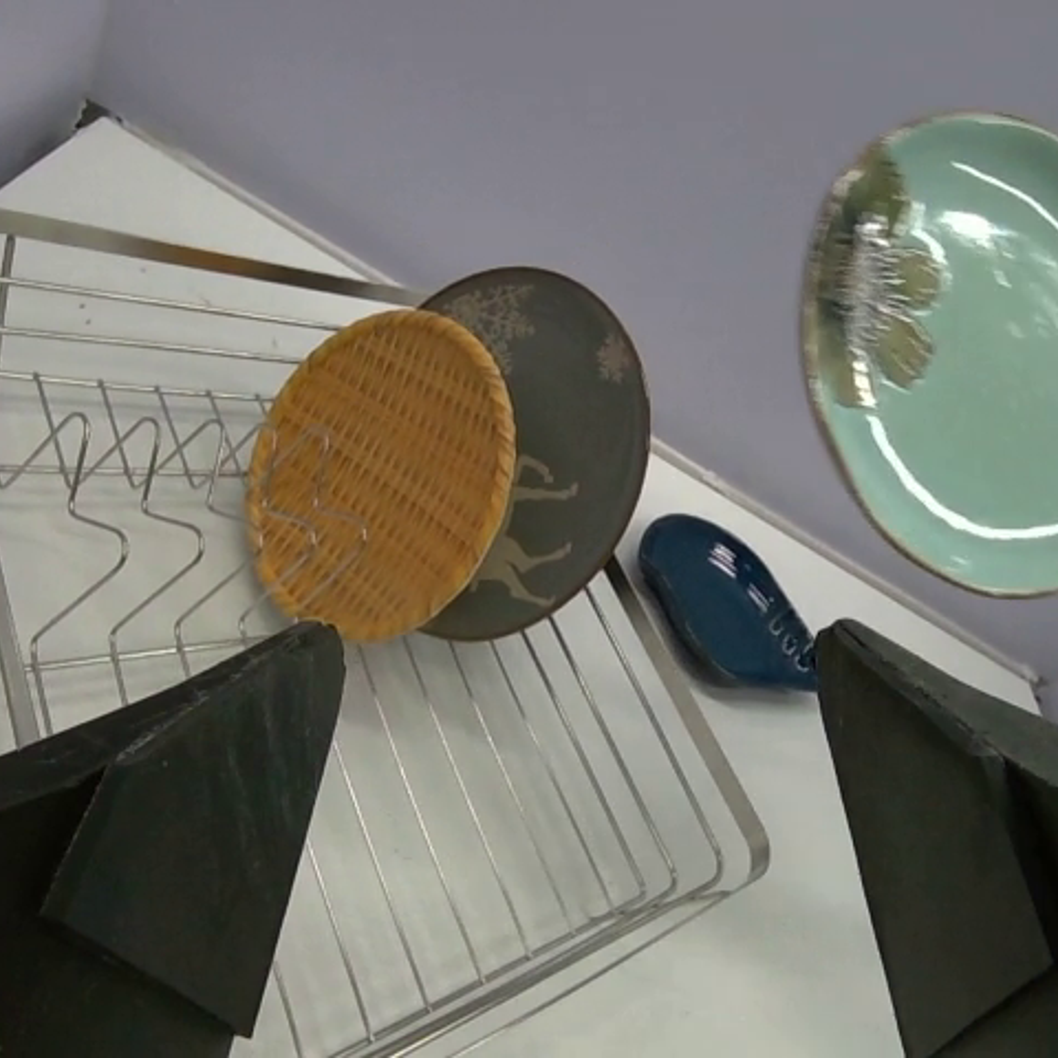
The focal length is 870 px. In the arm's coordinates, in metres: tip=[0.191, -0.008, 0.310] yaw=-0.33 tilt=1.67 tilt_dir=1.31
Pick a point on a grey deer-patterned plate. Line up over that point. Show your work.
Grey deer-patterned plate: pixel (565, 351)
Going straight down, the gripper lands at: (138, 1055)
Offset right in the image ≈ 0.065 m
Offset up in the image ≈ 0.317 m
Image right, in the arm's axes = (cos(yaw), sin(yaw)) = (cos(-0.33), sin(-0.33)) = (0.946, -0.324)
Image up, in the arm's axes = (-sin(yaw), cos(yaw)) = (0.324, 0.946)
Move = offset right * image right + offset up * image up = 0.065 * (0.946, -0.324) + 0.317 * (0.324, 0.946) = (0.164, 0.279) m
Target = tip + move = (0.191, -0.008) + (0.164, 0.279) = (0.355, 0.271) m
Length of the move = sqrt(0.164^2 + 0.279^2) = 0.324 m
Lined up to begin with (within 0.02 m)? 0.324 >= 0.02, so no
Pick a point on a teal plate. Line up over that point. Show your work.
Teal plate: pixel (990, 351)
Going straight down, the gripper lands at: (138, 1055)
Offset right in the image ≈ 0.180 m
Offset up in the image ≈ 0.217 m
Image right, in the arm's axes = (cos(yaw), sin(yaw)) = (cos(-0.33), sin(-0.33)) = (0.946, -0.324)
Image up, in the arm's axes = (-sin(yaw), cos(yaw)) = (0.324, 0.946)
Move = offset right * image right + offset up * image up = 0.180 * (0.946, -0.324) + 0.217 * (0.324, 0.946) = (0.241, 0.147) m
Target = tip + move = (0.191, -0.008) + (0.241, 0.147) = (0.432, 0.139) m
Length of the move = sqrt(0.241^2 + 0.147^2) = 0.282 m
Lined up to begin with (within 0.02 m)? 0.282 >= 0.02, so no
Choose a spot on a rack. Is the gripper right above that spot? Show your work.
Rack: pixel (534, 810)
Going straight down, the gripper lands at: (138, 1055)
Offset right in the image ≈ 0.164 m
Offset up in the image ≈ 0.153 m
Image right, in the arm's axes = (cos(yaw), sin(yaw)) = (cos(-0.33), sin(-0.33)) = (0.946, -0.324)
Image up, in the arm's axes = (-sin(yaw), cos(yaw)) = (0.324, 0.946)
Move = offset right * image right + offset up * image up = 0.164 * (0.946, -0.324) + 0.153 * (0.324, 0.946) = (0.205, 0.092) m
Target = tip + move = (0.191, -0.008) + (0.205, 0.092) = (0.396, 0.084) m
Length of the move = sqrt(0.205^2 + 0.092^2) = 0.225 m
Lined up (within 0.02 m)? 0.225 >= 0.02, so no
